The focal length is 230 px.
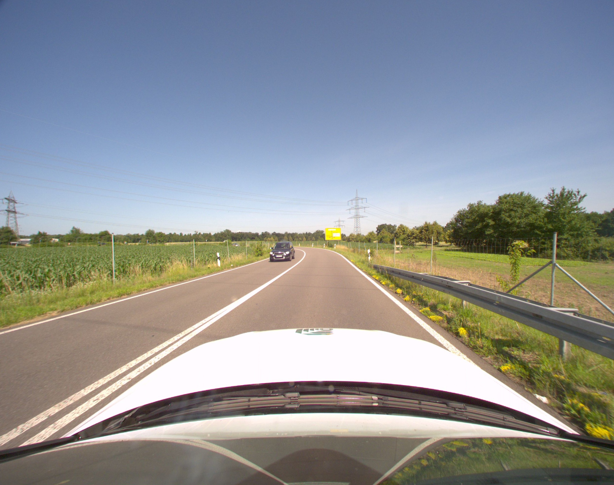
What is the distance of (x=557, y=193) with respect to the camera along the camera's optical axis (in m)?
28.5

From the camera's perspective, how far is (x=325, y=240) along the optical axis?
49.6 m

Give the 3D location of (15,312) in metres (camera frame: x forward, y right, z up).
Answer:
(5.14, -6.62, -1.58)

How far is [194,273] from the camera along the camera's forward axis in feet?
37.5

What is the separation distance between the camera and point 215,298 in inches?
252

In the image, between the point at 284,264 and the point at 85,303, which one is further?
the point at 284,264

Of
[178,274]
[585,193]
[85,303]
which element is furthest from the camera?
[585,193]

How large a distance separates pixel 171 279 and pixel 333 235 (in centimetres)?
4182

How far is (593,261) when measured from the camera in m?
23.9

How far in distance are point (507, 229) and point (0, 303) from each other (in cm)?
4419

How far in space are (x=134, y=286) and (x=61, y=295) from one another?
1820 mm

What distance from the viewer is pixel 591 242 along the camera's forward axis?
25.4 metres

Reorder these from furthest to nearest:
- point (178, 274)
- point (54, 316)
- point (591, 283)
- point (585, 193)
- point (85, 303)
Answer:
point (585, 193) > point (591, 283) > point (178, 274) > point (85, 303) > point (54, 316)

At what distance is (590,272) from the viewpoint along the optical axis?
17.1 meters

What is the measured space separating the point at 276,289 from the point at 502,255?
3422cm

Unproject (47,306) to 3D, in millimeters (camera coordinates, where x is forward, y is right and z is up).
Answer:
(5558, -6370, -1554)

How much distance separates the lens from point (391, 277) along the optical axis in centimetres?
887

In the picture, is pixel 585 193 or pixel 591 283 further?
pixel 585 193

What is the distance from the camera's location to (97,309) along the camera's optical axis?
5570 millimetres

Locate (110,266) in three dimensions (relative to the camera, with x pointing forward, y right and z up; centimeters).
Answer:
(1210, -1061, -132)

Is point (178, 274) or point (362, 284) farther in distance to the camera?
point (178, 274)

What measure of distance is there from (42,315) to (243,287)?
15.2 ft

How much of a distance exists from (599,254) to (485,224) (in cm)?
1235
